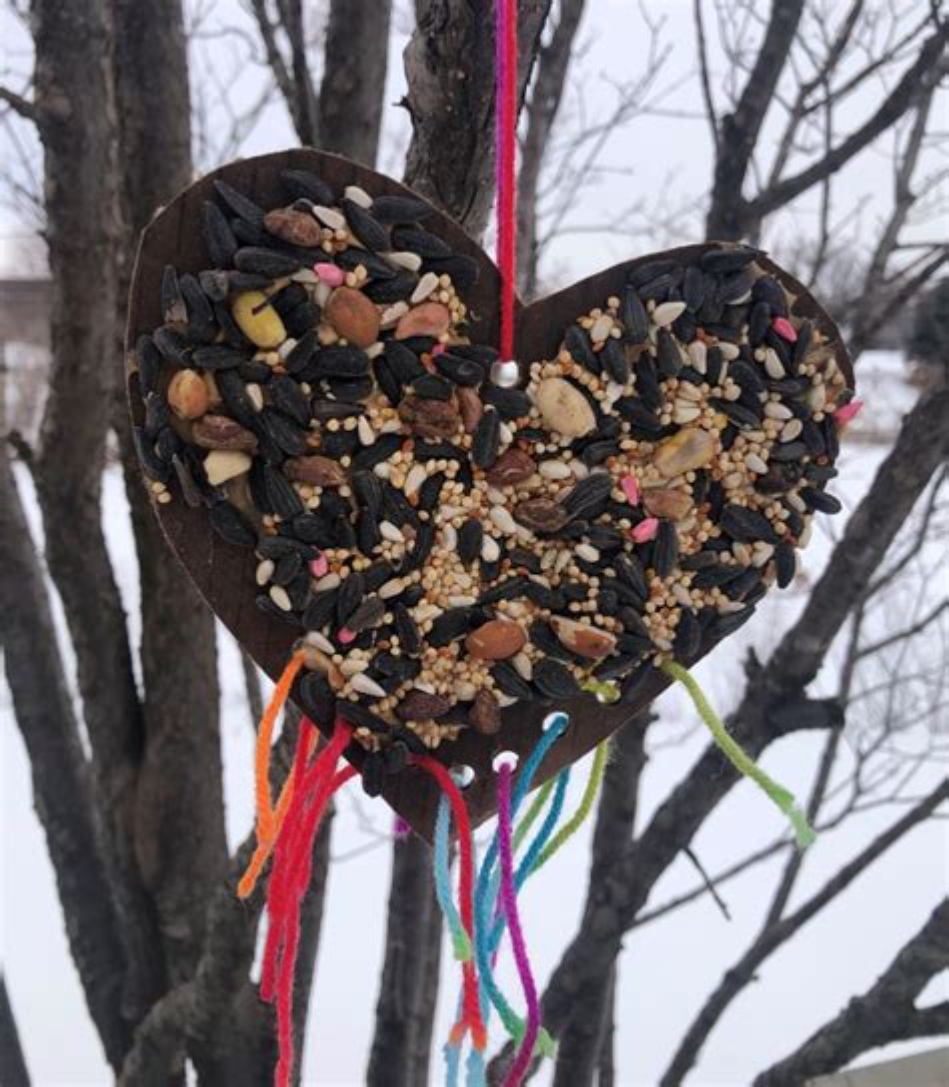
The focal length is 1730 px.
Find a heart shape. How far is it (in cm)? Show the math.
Pixel: (487, 451)
Edges: (133, 367), (793, 547)
Apparent span = sqrt((793 - 133)**2 + (547 - 367)**2) = 684 px
Actual span ~ 13.5 cm
Depth = focal length * actual span / apparent span = 1730 * 13.5 / 684 = 34.1 cm
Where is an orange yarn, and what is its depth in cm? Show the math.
Pixel: (263, 779)
Edges: (251, 893), (295, 653)
Apparent span = sqrt((295 - 251)**2 + (893 - 653)**2) = 244 px
Actual span ~ 4.7 cm
Depth = focal length * actual span / apparent span = 1730 * 4.7 / 244 = 33.3 cm
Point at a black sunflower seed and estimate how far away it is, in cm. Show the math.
Pixel: (267, 263)
Edges: (235, 257), (301, 267)
Apparent span = sqrt((301 - 235)**2 + (267 - 257)**2) = 67 px
Actual span ~ 1.2 cm
Depth = focal length * actual span / apparent span = 1730 * 1.2 / 67 = 31.0 cm
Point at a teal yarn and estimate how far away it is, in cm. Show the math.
Pixel: (491, 893)
Edges: (487, 1021), (555, 713)
Apparent span = sqrt((555 - 487)**2 + (1021 - 713)**2) = 315 px
Actual span ~ 6.4 cm
Depth = focal length * actual span / apparent span = 1730 * 6.4 / 315 = 35.1 cm
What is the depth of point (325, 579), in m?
0.336
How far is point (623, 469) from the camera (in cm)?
35.1
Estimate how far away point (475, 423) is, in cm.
33.8
